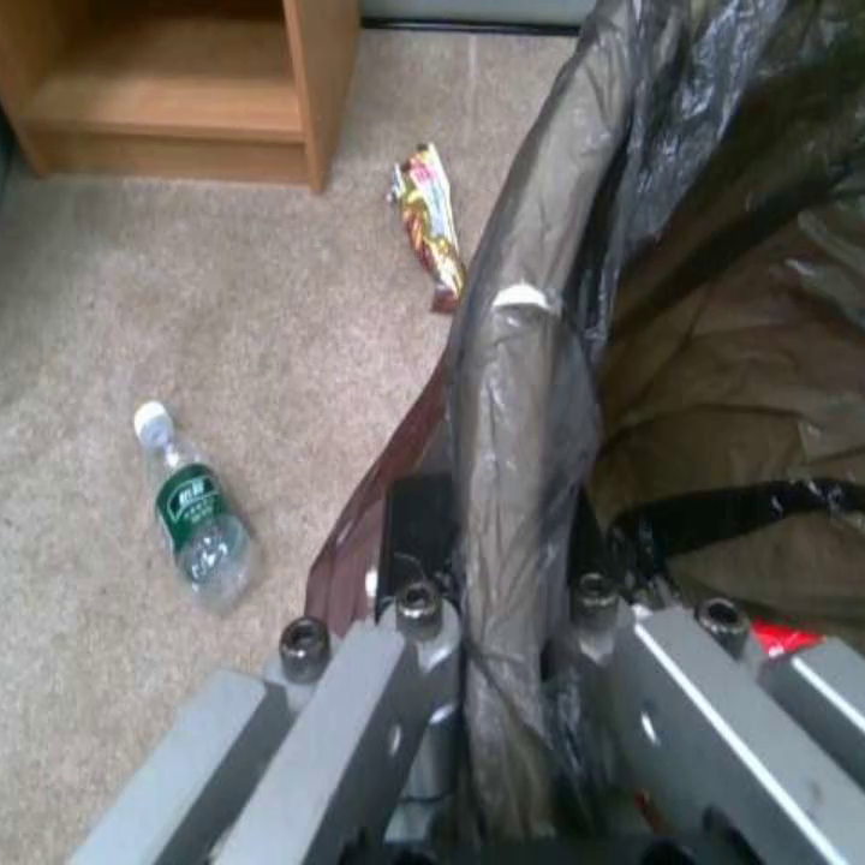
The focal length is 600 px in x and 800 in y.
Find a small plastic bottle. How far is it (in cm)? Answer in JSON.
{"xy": [208, 538], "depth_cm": 52.6}
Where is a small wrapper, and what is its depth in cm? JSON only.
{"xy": [421, 190], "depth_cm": 74.2}
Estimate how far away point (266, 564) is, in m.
0.568
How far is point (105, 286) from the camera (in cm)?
73.1
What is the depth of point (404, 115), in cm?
86.2
